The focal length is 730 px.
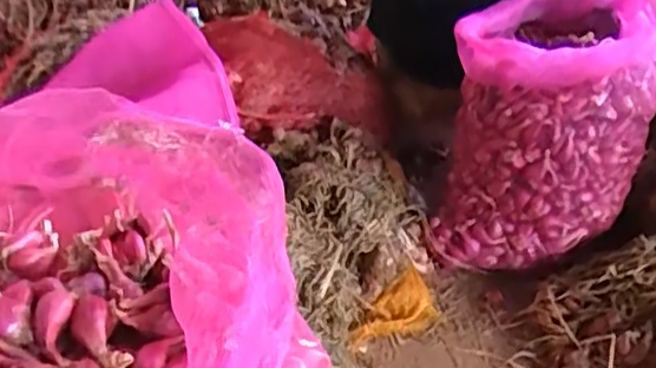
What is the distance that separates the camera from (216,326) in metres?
0.447

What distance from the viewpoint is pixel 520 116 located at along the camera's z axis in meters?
1.186

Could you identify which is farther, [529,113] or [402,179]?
[402,179]

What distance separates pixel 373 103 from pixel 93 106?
104.6 centimetres

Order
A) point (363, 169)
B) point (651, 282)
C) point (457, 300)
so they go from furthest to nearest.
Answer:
point (363, 169)
point (457, 300)
point (651, 282)

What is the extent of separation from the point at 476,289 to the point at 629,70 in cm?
44.4

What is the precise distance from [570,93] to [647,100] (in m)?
0.145

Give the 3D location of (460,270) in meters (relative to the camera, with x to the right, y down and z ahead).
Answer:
(0.234, 0.153, 1.282)

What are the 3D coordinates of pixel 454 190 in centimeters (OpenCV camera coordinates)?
(22.0, 1.1, 126.1)

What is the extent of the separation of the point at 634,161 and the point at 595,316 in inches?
10.69

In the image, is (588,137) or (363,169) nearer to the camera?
(588,137)

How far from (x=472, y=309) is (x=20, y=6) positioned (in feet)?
4.516

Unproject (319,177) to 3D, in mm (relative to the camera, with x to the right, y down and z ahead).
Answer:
(-15, -11, 1260)

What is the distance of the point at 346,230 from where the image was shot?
1.194 metres

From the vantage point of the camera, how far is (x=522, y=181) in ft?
3.942

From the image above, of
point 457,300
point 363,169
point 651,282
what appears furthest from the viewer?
point 363,169

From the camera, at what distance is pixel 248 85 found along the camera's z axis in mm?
1448

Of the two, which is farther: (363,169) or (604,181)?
(363,169)

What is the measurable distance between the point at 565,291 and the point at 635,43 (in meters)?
0.417

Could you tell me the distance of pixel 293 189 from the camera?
1259mm

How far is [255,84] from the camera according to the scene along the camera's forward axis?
4.763 ft

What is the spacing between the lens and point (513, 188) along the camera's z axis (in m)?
1.215

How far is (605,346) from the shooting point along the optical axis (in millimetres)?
1052
